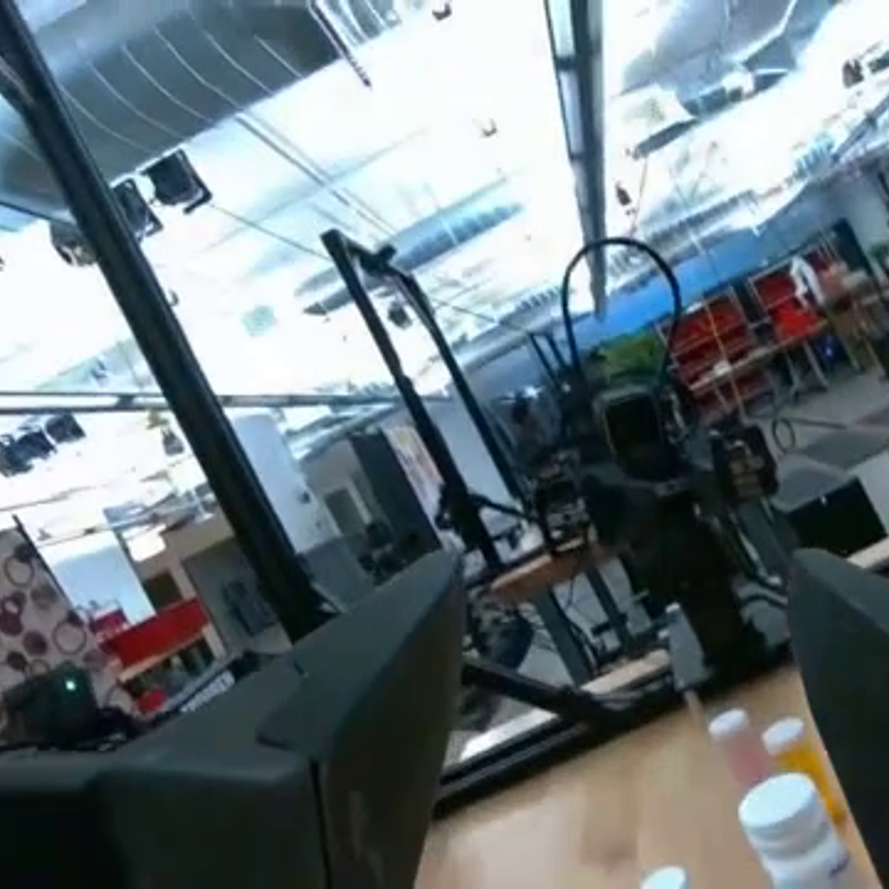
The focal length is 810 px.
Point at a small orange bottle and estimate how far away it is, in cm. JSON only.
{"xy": [786, 739], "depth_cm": 47.4}
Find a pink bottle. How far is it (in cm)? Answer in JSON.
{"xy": [732, 732], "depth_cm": 52.3}
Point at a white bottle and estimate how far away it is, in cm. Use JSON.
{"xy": [786, 826], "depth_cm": 36.0}
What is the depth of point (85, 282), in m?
3.331
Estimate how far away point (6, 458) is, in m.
4.151
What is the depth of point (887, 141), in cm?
476.3
